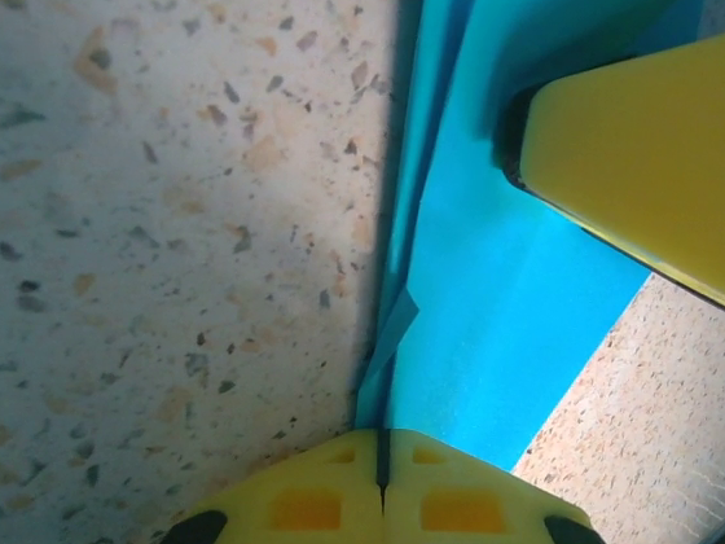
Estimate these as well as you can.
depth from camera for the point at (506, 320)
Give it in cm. Approx. 10.9 cm
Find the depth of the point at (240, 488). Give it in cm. Approx. 6.9 cm
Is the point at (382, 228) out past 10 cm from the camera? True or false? False
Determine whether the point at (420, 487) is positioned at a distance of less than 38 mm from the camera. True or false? False
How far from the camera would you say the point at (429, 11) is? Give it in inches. Approx. 2.7 in
